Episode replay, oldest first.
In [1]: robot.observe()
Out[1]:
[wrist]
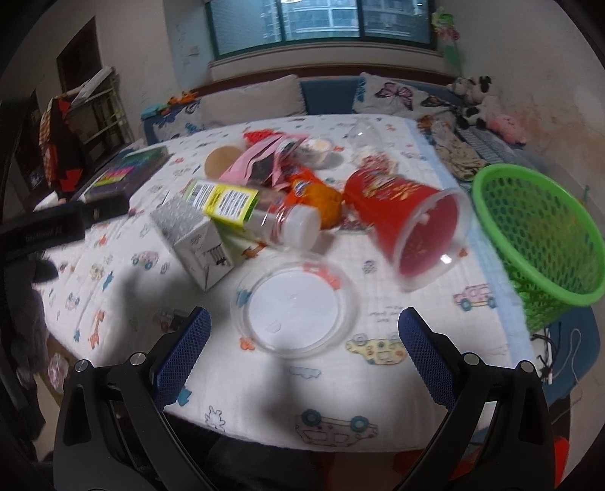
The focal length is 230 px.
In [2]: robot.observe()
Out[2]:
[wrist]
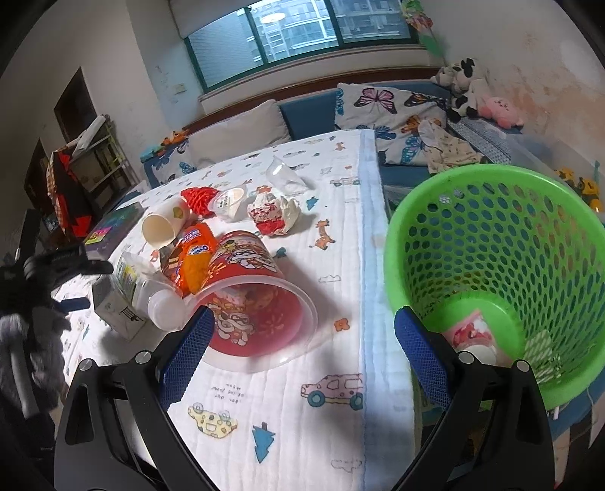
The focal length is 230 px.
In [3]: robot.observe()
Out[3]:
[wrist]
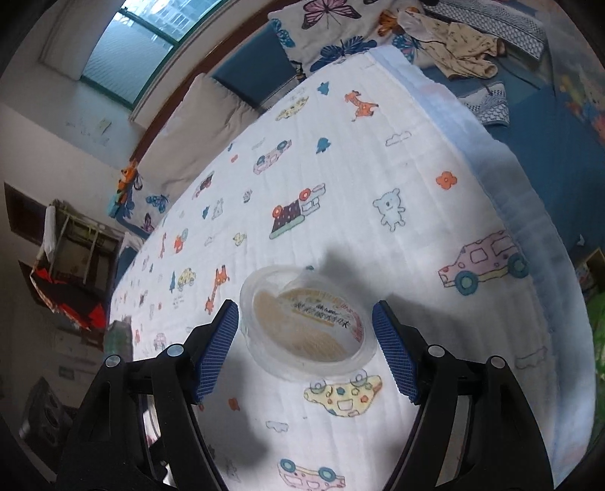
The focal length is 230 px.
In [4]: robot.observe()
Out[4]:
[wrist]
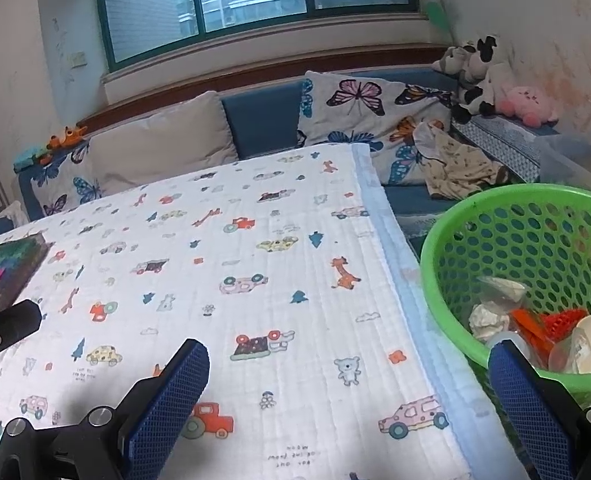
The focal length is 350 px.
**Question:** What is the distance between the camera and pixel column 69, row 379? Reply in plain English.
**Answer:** 28.8 centimeters from the camera.

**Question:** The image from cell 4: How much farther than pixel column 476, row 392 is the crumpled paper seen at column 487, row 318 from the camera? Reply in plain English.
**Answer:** About 14.9 centimeters.

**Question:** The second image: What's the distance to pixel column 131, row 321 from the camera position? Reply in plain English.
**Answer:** The camera is 21.0 centimeters from pixel column 131, row 321.

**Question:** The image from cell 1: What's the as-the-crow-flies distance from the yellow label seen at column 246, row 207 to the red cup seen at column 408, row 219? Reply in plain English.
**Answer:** About 13.6 centimeters, straight-line.

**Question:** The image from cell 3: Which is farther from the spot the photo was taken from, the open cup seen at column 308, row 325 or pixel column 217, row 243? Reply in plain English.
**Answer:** Pixel column 217, row 243 is deeper.

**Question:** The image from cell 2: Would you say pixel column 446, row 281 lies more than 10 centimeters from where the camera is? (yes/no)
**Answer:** yes

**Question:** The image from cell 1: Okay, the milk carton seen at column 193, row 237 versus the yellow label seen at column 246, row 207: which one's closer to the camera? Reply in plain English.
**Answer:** The closer one is the milk carton.

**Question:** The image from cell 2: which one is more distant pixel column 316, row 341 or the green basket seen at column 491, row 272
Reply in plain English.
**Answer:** It's the green basket seen at column 491, row 272.

